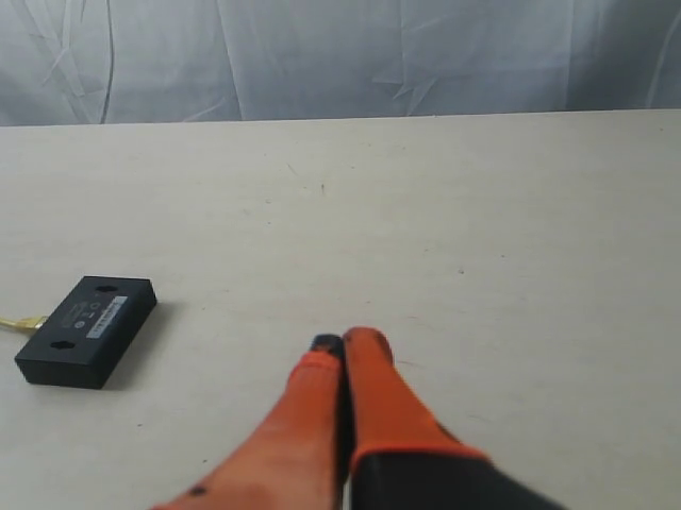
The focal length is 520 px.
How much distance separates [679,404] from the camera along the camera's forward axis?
30.7 cm

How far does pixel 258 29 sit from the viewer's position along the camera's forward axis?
75.1 centimetres

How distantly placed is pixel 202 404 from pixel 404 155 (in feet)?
1.19

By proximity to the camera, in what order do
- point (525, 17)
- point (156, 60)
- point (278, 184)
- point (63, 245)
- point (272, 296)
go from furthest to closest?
point (156, 60), point (525, 17), point (278, 184), point (63, 245), point (272, 296)

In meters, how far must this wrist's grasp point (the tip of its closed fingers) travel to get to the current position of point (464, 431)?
0.21

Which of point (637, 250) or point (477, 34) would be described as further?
point (477, 34)

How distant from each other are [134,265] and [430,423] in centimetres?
41.8

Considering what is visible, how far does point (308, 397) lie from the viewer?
8.8 cm

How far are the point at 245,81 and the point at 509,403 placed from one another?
2.084ft

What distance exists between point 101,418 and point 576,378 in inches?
11.55

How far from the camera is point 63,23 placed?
2.567ft

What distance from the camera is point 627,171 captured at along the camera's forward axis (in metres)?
0.53

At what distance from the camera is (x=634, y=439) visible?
0.29 meters

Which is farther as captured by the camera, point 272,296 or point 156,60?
point 156,60

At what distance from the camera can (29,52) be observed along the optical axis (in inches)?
32.10

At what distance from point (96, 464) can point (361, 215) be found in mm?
291

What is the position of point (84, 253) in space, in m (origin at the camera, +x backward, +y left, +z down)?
(-0.471, 0.228, 0.017)

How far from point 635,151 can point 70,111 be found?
0.82 metres

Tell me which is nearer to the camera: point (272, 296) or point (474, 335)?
point (474, 335)

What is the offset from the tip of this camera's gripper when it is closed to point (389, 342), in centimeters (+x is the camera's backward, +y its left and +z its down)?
(-24.0, -3.3, 4.1)

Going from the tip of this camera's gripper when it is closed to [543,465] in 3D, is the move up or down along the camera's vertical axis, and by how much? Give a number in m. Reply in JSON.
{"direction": "down", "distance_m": 0.090}

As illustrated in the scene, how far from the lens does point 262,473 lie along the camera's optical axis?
0.217 ft

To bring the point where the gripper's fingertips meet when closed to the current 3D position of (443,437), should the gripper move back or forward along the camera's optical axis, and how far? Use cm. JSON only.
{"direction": "back", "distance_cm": 4.3}

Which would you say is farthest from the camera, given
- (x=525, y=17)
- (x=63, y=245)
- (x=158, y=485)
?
(x=525, y=17)

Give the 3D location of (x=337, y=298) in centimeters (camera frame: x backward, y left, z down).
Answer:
(-40.1, 0.2, 4.9)

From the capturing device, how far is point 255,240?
471mm

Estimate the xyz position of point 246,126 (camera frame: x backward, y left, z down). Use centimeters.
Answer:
(-68.5, 12.2, -14.0)
